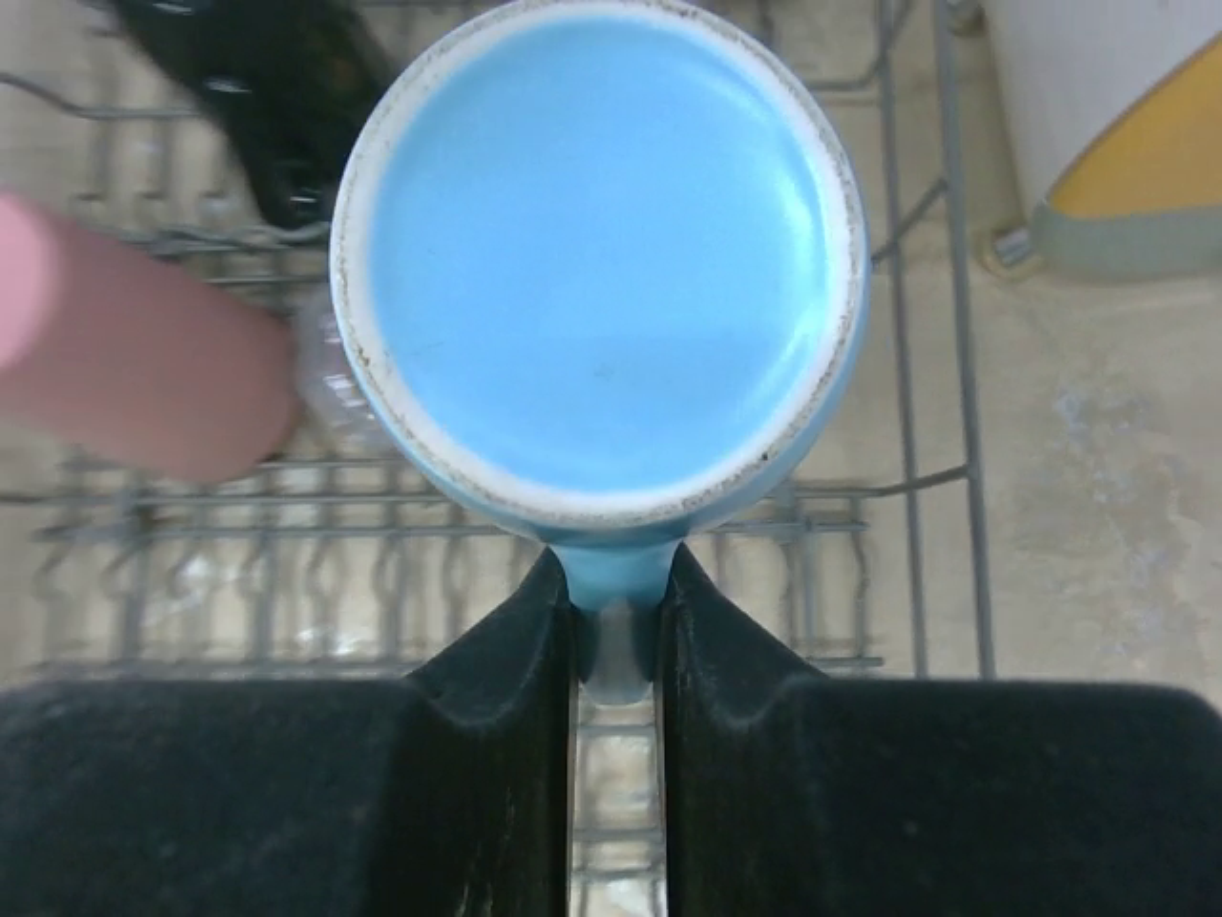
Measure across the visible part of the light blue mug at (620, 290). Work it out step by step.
Actual size ≈ 6.3 cm
Edges: (428, 50), (775, 484)
Apparent size = √((775 - 428)² + (484 - 50)²) = 556 px
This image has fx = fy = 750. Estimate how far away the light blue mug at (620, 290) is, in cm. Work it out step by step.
Distance = focal length · actual size / apparent size = 750 · 6.3 / 556 = 8.5 cm
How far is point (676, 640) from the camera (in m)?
0.092
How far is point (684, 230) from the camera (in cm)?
8.6
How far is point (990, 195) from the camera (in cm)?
34.6
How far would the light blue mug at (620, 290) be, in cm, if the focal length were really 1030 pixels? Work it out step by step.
Distance = focal length · actual size / apparent size = 1030 · 6.3 / 556 = 11.7 cm
